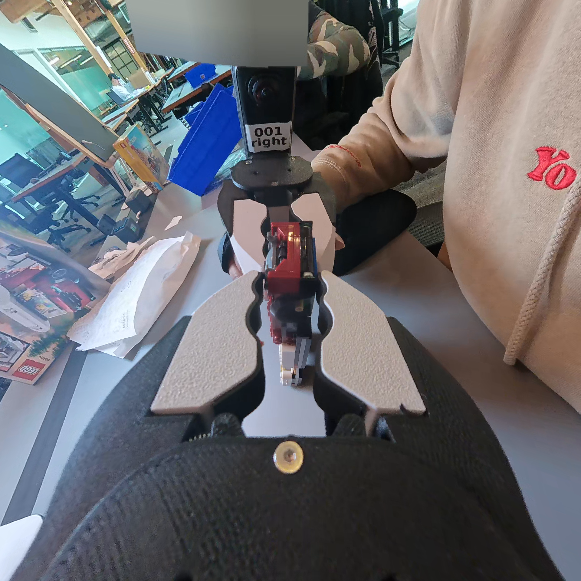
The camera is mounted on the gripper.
<question>Report the depth value at the spot at (167, 134). Answer in a sentence.</question>
<answer>I'd estimate 4338 millimetres.</answer>
<question>Can you tell how far the spot at (23, 181) is from the camera? Tell me briefly.</question>
<answer>About 3266 millimetres from the camera.</answer>
<question>Depth to the spot at (321, 11), please. Tell me briefly.</question>
<answer>Roughly 773 millimetres from the viewpoint.</answer>
